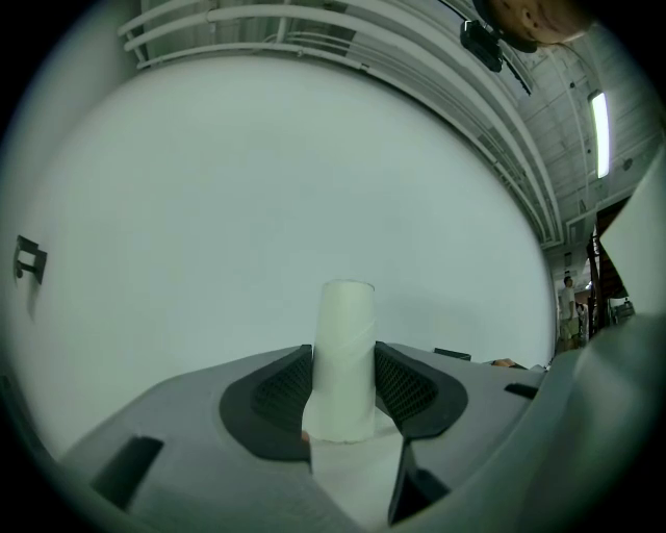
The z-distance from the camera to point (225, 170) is 25.0 centimeters.
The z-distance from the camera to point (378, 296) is 26.8 centimeters.
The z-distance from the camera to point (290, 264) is 24.0 centimeters.
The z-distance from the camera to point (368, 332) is 10.5 centimeters.
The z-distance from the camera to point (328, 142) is 34.7 centimeters.
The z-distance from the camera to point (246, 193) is 25.1 centimeters.
